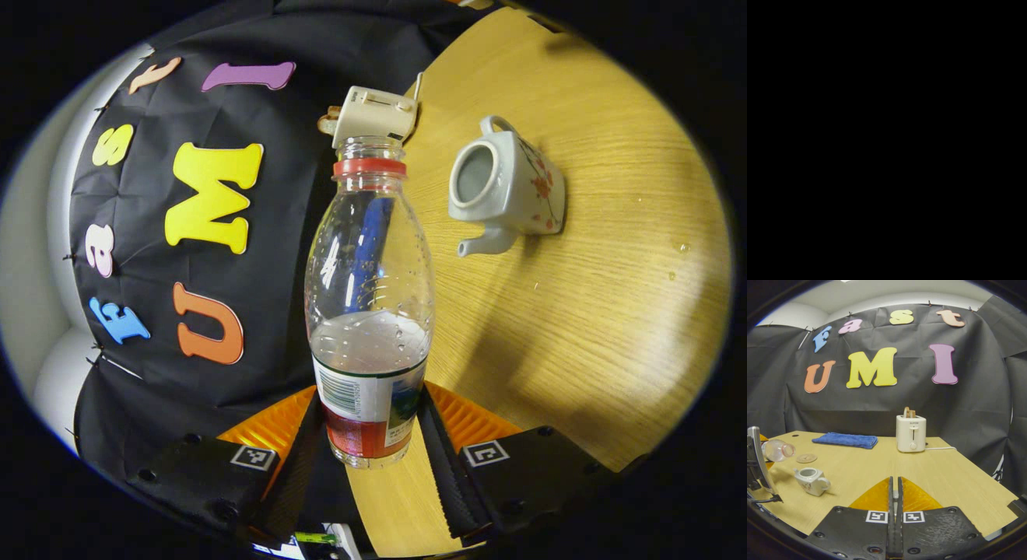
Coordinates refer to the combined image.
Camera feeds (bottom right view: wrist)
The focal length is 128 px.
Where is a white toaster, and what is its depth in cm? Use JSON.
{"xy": [911, 433], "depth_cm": 55.2}
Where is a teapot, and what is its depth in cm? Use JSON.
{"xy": [811, 480], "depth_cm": 20.5}
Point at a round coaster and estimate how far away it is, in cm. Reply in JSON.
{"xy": [806, 458], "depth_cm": 43.3}
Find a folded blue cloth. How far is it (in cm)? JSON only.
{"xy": [845, 439], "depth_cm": 66.7}
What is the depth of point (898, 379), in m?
0.752
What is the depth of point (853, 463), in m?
0.445
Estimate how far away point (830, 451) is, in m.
0.551
